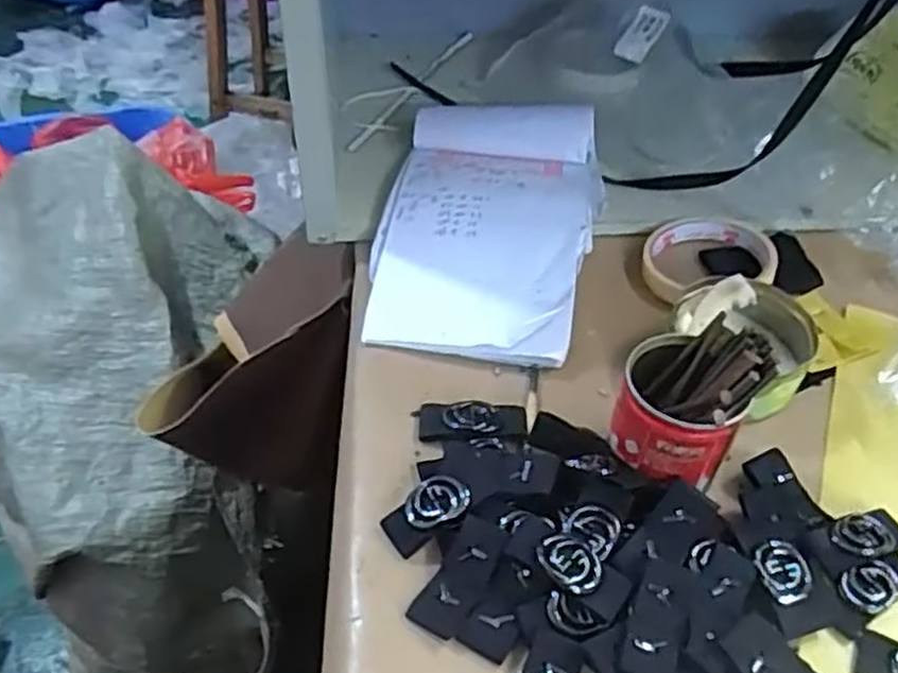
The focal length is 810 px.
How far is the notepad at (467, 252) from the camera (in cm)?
56.3
